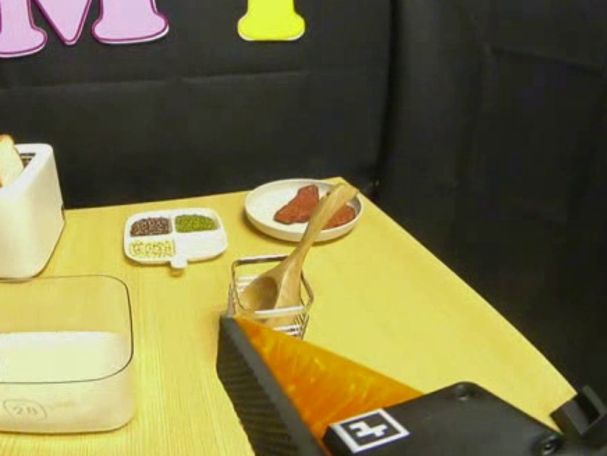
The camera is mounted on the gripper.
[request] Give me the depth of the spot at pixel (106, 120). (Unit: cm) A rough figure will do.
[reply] around 80 centimeters
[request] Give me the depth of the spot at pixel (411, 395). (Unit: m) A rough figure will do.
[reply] around 0.11 meters
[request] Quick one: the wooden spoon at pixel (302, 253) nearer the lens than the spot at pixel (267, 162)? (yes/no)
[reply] yes
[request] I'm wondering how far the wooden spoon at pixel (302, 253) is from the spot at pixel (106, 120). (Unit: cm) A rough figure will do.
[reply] around 57 centimeters
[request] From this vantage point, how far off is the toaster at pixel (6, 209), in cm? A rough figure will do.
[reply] around 48 centimeters
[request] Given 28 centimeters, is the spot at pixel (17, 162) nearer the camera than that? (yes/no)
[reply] no
